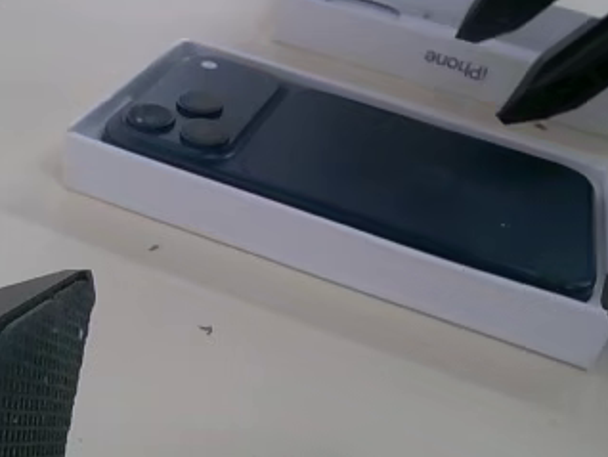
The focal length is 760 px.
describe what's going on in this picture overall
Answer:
a dark blue phone with a raised camera bump lies face down in an open white box on a pale surface. another white piece of packaging with iphone printed on it sits behind, with the text upside down. black gripper fingers poke in from the left and the upper right, and there are a few tiny dark specks on the surface.
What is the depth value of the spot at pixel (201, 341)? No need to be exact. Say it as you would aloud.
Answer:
twenty centimetres
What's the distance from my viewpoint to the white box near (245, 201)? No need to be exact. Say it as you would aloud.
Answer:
twenty-two centimetres
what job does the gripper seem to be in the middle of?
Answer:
it looks like it's packing a phone into its box or unpacking it.
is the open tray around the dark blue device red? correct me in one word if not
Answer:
white
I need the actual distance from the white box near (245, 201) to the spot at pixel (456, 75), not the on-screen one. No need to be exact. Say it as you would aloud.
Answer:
eighteen centimetres
